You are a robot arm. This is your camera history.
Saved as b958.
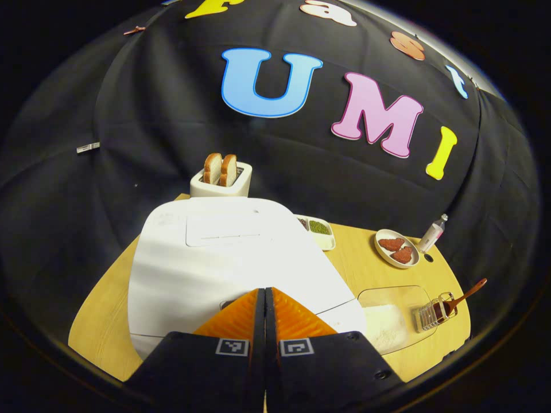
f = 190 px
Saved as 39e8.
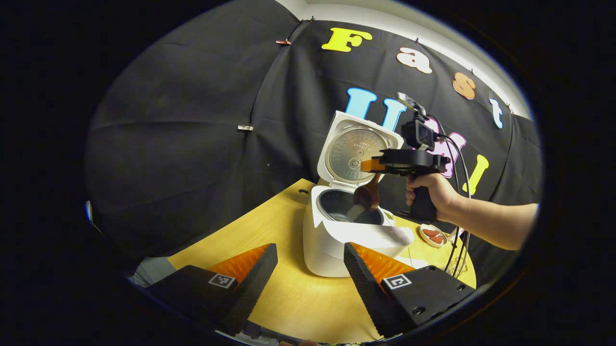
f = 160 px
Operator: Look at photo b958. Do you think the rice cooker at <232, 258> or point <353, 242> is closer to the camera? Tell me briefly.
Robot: Looks like the rice cooker at <232, 258>.
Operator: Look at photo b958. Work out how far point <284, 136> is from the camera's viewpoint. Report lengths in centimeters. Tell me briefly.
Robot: Somewhere near 56.1 cm.
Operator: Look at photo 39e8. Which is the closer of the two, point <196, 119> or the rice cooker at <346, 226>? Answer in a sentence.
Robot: The rice cooker at <346, 226> is closer to the camera.
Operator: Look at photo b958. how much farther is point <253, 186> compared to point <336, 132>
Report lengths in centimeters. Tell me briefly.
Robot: 10.3 cm, approximately.
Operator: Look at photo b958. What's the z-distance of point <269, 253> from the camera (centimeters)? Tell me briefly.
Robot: Roughly 21.3 cm.
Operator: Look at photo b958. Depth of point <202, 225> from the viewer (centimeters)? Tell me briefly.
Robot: 23.5 cm, roughly.
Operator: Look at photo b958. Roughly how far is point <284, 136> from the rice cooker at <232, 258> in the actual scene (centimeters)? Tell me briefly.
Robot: Around 49.6 cm.
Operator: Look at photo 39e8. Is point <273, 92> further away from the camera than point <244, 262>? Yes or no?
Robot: Yes
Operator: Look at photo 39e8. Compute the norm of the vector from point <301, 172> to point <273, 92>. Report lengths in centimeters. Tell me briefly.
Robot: Roughly 58.9 cm.
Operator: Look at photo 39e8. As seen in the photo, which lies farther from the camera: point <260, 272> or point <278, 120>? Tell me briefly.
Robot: Point <278, 120>, I'd say.
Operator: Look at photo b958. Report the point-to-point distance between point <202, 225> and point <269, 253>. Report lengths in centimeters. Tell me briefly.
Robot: Looks like 10.1 cm.
